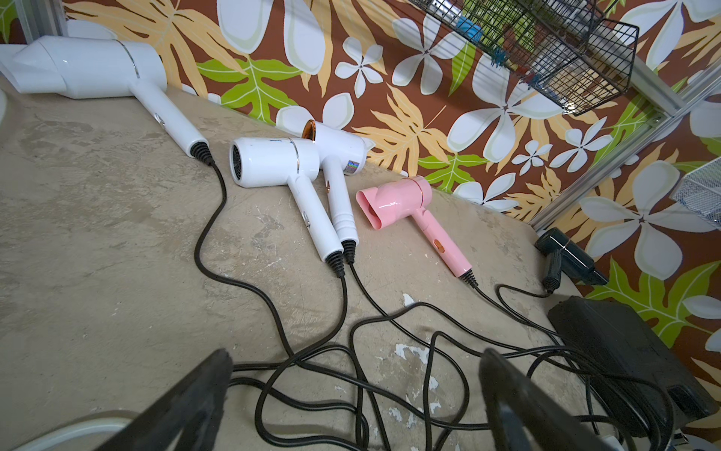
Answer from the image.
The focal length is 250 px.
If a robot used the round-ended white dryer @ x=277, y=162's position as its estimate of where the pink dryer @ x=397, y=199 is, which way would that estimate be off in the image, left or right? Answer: left
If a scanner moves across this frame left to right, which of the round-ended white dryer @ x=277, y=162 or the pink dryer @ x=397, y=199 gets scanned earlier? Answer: the round-ended white dryer
